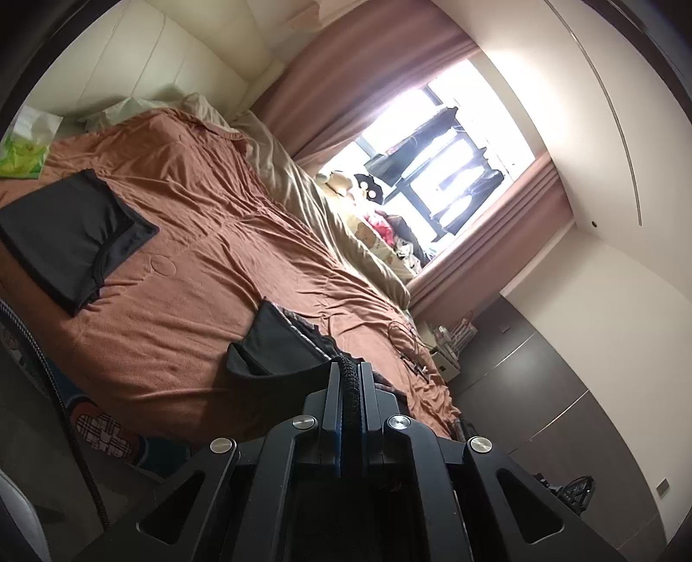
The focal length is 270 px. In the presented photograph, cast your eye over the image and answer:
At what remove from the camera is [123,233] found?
345 mm

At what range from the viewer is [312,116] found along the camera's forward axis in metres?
1.462

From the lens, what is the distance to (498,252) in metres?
2.011

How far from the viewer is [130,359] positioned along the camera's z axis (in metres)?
0.247

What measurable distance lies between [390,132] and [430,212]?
35.78 inches

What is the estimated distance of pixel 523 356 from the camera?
1745 millimetres

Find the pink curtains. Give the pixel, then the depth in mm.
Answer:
(329, 82), 1336 mm

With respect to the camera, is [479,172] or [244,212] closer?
[244,212]

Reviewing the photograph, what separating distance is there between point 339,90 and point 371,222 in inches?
41.87

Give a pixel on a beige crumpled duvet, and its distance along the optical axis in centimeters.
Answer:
[303, 190], 126.6 centimeters

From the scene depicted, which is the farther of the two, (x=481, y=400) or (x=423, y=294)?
(x=423, y=294)

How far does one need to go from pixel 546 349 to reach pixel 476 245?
1.014 meters

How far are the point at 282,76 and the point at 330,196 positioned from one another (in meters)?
0.968

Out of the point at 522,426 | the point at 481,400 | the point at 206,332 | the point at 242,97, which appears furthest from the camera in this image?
the point at 481,400

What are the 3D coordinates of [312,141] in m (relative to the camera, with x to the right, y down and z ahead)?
(-0.236, -1.078, 1.553)

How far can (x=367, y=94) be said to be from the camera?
4.546ft

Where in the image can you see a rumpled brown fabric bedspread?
[208,242]

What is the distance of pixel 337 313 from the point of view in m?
0.918

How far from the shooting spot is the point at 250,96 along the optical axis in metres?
1.275

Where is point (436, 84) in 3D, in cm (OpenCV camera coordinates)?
(85.2, -210.1, 184.2)
